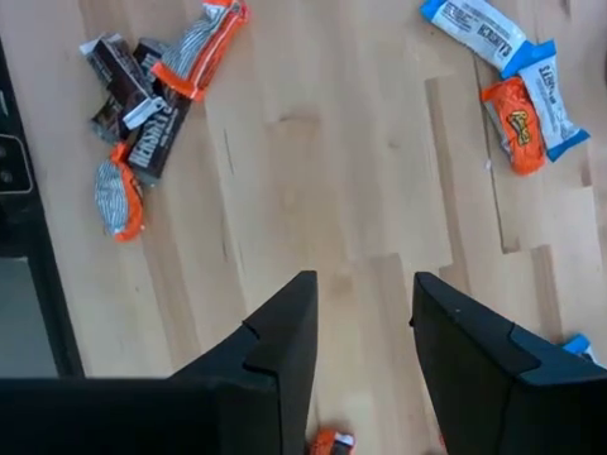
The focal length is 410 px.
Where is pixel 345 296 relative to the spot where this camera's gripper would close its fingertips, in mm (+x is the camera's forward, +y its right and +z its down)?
(235, 17, 40)

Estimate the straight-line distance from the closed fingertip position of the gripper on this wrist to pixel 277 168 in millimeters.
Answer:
238

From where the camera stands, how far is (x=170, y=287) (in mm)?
344

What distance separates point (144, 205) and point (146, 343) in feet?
0.371

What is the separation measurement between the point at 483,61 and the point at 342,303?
0.231m

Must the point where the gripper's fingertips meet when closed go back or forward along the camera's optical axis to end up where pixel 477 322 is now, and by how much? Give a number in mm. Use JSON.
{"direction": "back", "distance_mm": 35}

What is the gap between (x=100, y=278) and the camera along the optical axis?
1.128 ft

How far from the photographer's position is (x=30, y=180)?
0.325 m

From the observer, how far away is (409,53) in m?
0.324

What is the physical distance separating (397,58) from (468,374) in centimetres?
30.6

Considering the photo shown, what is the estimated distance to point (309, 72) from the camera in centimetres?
32.7

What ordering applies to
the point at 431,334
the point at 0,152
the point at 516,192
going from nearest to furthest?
the point at 431,334
the point at 0,152
the point at 516,192

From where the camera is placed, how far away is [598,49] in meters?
0.322

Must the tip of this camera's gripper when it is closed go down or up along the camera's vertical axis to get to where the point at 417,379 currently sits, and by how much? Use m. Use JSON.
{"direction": "down", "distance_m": 0.114}

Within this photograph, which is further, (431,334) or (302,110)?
(302,110)

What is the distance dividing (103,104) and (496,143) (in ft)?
1.040

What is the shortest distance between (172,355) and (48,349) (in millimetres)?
100

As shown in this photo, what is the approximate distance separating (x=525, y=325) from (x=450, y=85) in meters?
0.215

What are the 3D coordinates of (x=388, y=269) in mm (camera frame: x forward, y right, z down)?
(340, 72, 35)

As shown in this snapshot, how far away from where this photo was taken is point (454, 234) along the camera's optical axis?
0.337 m

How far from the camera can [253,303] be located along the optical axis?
34.4 centimetres

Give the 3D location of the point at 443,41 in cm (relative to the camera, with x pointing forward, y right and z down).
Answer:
(32.3, 11.3, -15.1)

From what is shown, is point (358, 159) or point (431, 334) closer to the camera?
point (431, 334)

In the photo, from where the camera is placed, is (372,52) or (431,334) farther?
(372,52)

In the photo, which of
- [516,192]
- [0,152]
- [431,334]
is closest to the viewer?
[431,334]

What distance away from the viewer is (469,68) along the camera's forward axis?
32.5 centimetres

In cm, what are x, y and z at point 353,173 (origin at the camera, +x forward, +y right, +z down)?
(33.4, 4.1, -4.4)
